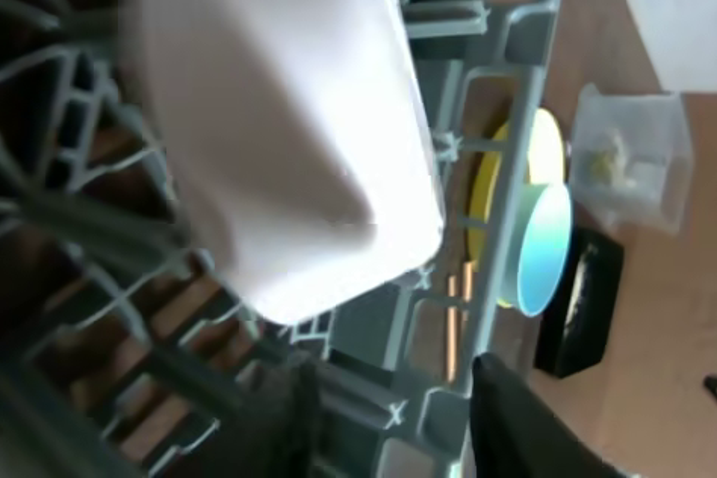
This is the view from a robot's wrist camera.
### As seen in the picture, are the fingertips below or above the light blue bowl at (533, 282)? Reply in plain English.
The fingertips appear below the light blue bowl at (533, 282) in the picture.

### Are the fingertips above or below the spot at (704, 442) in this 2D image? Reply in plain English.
The fingertips appear above the spot at (704, 442) in the 2D image.

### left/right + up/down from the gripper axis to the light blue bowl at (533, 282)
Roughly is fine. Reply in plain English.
The in-plane displacement from the gripper axis to the light blue bowl at (533, 282) amounts to 137 mm to the right and 197 mm down.

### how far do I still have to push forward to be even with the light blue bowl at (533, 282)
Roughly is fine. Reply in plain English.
Ignoring sideways offset, the light blue bowl is ahead of the fingertips along the approach axis by 316 mm.

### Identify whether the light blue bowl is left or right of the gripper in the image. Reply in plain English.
With respect to the fingers, the light blue bowl is located on the right.

